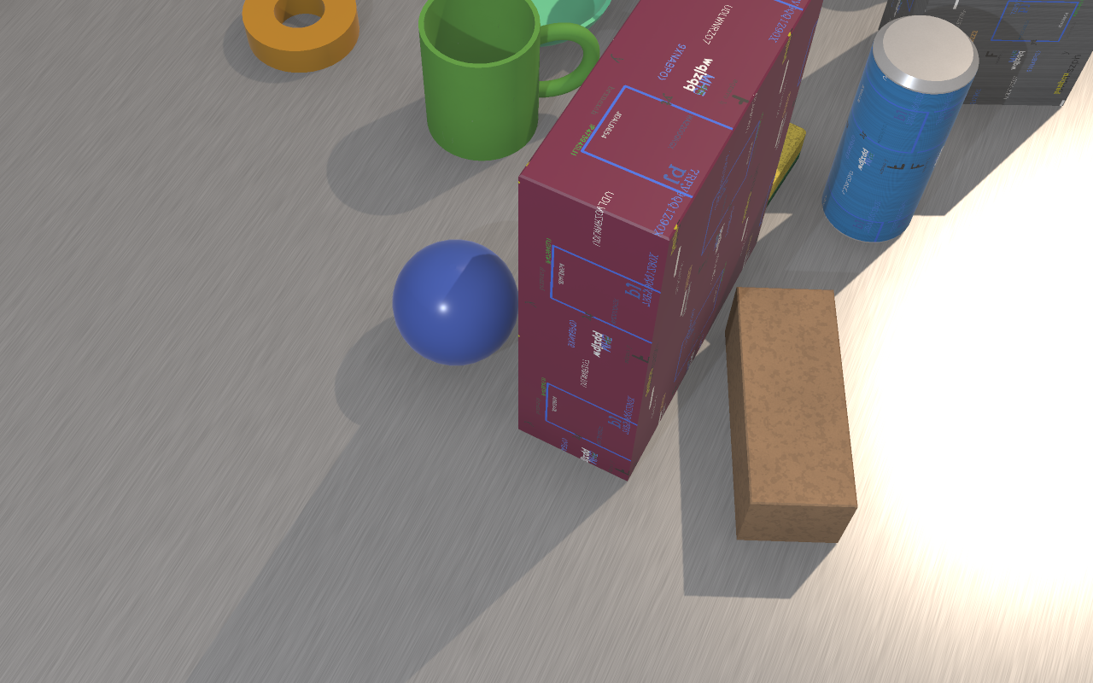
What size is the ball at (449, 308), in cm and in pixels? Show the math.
Real size ≈ 6.5 cm
Edges: (411, 347), (500, 258)
Size in pixels = sqrt((500 - 411)^2 + (347 - 258)^2) = 126 px
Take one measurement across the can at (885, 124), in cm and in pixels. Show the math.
Real size ≈ 5.2 cm
Edges: (850, 109), (942, 148)
Size in pixels = sqrt((942 - 850)^2 + (148 - 109)^2) = 100 px
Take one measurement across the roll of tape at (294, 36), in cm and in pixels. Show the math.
Real size ≈ 6.8 cm
Edges: (247, 36), (358, 36)
Size in pixels = 358 - 247 = 111 px
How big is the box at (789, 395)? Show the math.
Real size ≈ 13.1 cm
Edges: (783, 288), (798, 542)
Size in pixels = sqrt((798 - 783)^2 + (542 - 288)^2) = 254 px
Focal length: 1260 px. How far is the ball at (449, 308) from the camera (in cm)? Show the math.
Distance from the camera = focal length * real size / size in pixels = 1260 * 6.5 / 126 = 65.0 cm
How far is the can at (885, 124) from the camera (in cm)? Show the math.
Distance from the camera = focal length * real size / size in pixels = 1260 * 5.2 / 100 = 65.5 cm
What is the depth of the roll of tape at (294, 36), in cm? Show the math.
Distance from the camera = focal length * real size / size in pixels = 1260 * 6.8 / 111 = 77.2 cm
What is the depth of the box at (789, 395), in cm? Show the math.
Distance from the camera = focal length * real size / size in pixels = 1260 * 13.1 / 254 = 65.0 cm
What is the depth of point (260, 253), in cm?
72.2
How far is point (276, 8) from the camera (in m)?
0.801
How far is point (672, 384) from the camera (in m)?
0.653
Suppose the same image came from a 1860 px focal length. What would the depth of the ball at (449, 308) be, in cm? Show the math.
Distance from the camera = focal length * real size / size in pixels = 1860 * 6.5 / 126 = 96.0 cm
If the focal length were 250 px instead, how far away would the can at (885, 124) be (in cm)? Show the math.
Distance from the camera = focal length * real size / size in pixels = 250 * 5.2 / 100 = 13.0 cm
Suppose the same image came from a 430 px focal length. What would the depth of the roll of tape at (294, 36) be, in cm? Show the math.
Distance from the camera = focal length * real size / size in pixels = 430 * 6.8 / 111 = 26.3 cm
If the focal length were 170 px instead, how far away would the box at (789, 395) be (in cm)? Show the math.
Distance from the camera = focal length * real size / size in pixels = 170 * 13.1 / 254 = 8.8 cm
